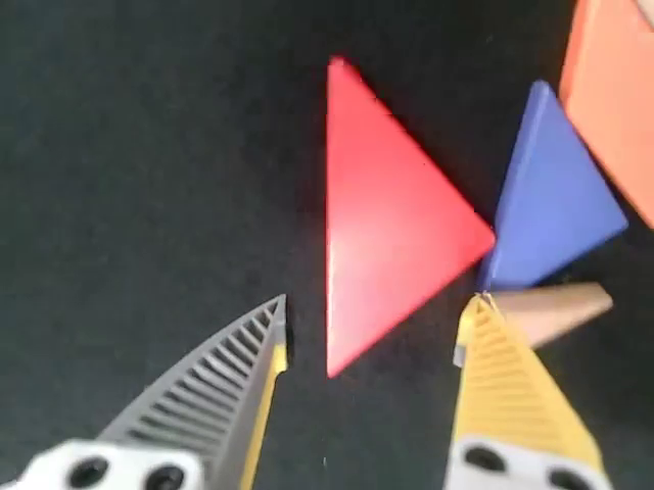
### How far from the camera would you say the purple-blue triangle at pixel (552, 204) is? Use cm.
Somewhere near 12.8 cm.

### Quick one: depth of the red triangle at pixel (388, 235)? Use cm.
The depth is 13.0 cm.

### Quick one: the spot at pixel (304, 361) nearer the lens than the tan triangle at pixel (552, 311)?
Nope

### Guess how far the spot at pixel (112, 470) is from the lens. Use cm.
6.9 cm from the camera.

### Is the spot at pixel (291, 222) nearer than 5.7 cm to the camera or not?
Nope

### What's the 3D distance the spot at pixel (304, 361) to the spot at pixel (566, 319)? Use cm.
About 8.1 cm.

